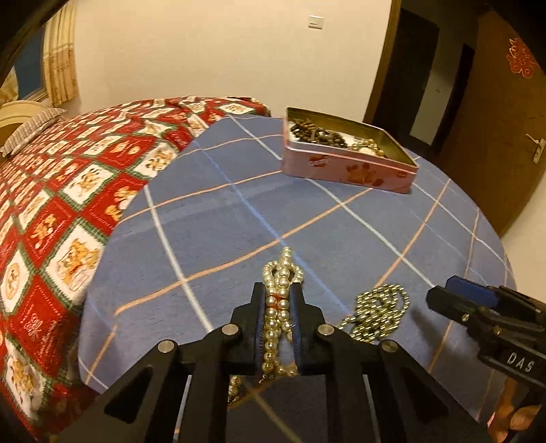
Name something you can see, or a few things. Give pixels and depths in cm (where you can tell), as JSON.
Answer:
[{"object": "cream pearl necklace", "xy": [278, 306]}, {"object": "blue plaid cloth", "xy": [239, 218], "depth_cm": 19.3}, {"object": "wooden door", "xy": [495, 119]}, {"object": "red patterned bedspread", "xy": [68, 191]}, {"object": "small gold bead chain", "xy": [378, 311]}, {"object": "pink tin", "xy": [344, 165], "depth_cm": 23.9}]

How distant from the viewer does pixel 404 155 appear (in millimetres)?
272

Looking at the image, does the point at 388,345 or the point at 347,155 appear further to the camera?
the point at 347,155

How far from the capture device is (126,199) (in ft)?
0.68

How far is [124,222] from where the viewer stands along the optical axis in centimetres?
15.9

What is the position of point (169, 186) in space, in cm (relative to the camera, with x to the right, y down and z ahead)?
(-11.5, -5.2, 20.3)

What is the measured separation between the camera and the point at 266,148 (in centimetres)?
29.1

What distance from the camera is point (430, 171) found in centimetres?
33.5

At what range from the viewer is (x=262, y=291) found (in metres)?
0.11

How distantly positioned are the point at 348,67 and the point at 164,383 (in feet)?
4.92

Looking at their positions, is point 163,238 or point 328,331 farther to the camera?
point 163,238

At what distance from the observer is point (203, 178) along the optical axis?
0.22 m

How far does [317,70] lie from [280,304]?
1.43m

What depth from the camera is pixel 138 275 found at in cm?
13.1

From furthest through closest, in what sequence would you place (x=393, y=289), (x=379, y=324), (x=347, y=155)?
1. (x=347, y=155)
2. (x=393, y=289)
3. (x=379, y=324)

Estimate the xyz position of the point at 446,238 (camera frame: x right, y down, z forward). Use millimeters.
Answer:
(230, 5, 213)

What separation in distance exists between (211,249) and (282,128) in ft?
0.96

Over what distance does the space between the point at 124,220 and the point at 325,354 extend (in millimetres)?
196
